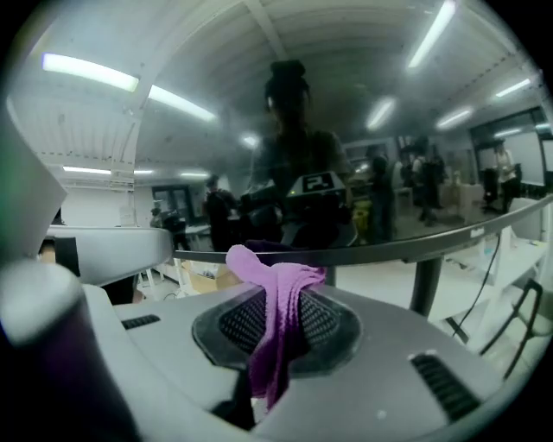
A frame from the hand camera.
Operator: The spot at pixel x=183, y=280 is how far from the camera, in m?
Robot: About 0.830 m.
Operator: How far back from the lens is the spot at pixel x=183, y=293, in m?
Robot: I'd say 0.814 m.
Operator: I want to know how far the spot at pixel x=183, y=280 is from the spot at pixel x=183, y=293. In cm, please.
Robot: It comes to 10.4 cm.
